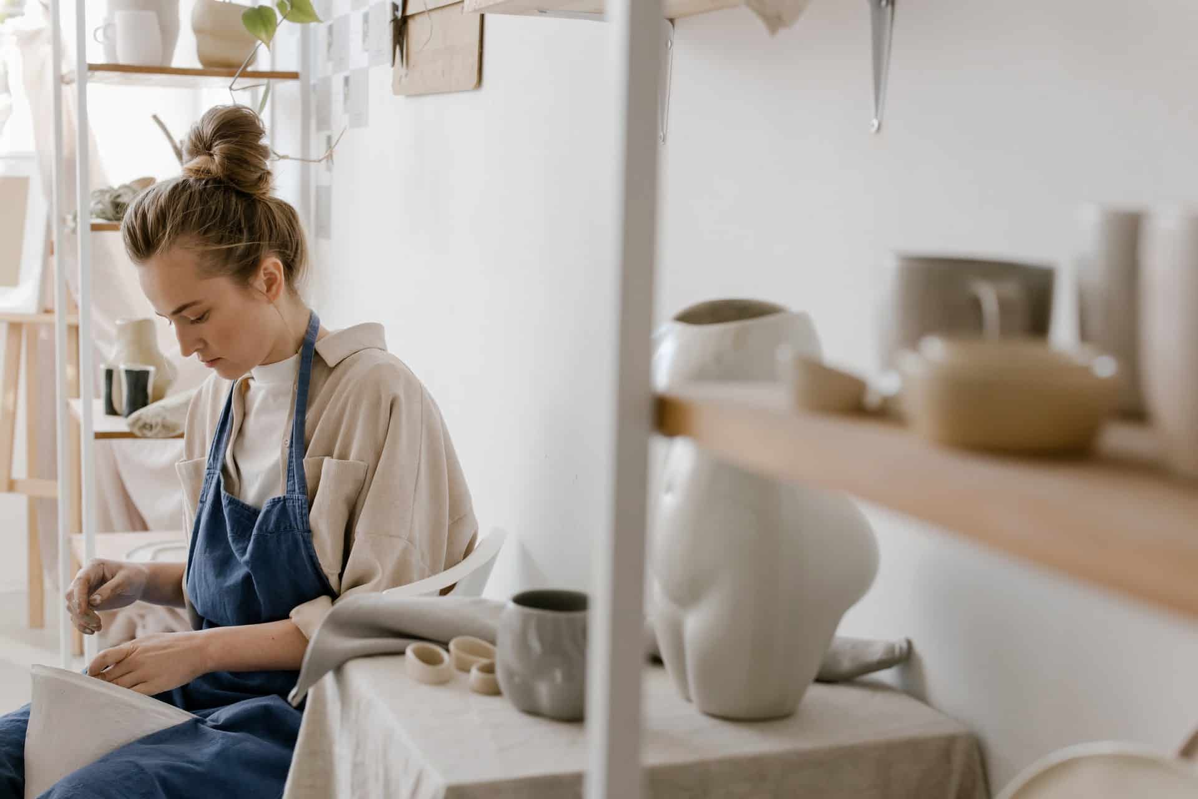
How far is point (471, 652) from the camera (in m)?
1.076
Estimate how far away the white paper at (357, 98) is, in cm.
257.4
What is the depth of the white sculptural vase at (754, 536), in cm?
92.8
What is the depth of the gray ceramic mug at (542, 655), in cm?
96.2
